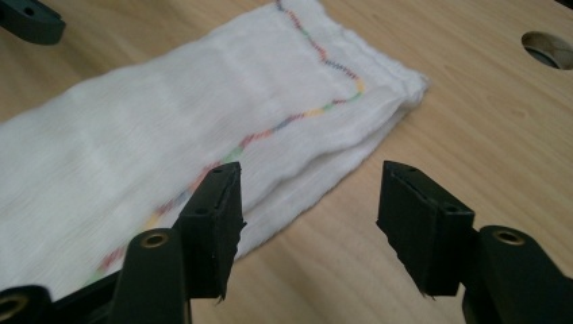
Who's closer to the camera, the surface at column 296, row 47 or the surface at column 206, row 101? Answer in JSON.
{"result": "surface at column 206, row 101"}
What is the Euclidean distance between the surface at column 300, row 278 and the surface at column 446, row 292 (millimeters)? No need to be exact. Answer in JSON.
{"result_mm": 79}
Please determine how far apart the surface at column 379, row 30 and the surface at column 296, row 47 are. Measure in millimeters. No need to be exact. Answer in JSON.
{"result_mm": 85}
